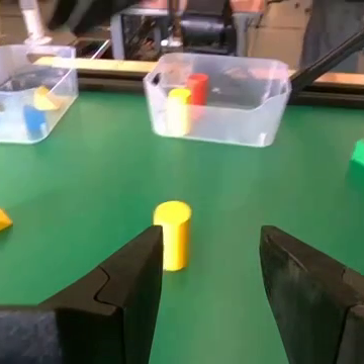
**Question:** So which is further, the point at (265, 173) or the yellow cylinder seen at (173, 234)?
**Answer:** Between the point at (265, 173) and the yellow cylinder seen at (173, 234), the more distant from the lens is the point at (265, 173).

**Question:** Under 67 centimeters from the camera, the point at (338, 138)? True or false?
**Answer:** true

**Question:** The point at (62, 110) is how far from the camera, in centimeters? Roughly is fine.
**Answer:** In this image, the depth of the point at (62, 110) is roughly 53 centimeters.

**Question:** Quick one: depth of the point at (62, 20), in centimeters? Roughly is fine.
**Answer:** In this image, the depth of the point at (62, 20) is roughly 27 centimeters.

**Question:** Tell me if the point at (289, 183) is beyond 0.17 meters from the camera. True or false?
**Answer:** true

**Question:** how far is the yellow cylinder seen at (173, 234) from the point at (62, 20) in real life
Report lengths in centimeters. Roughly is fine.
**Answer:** The real-world distance between the point at (62, 20) and the yellow cylinder seen at (173, 234) is approximately 20 centimeters.

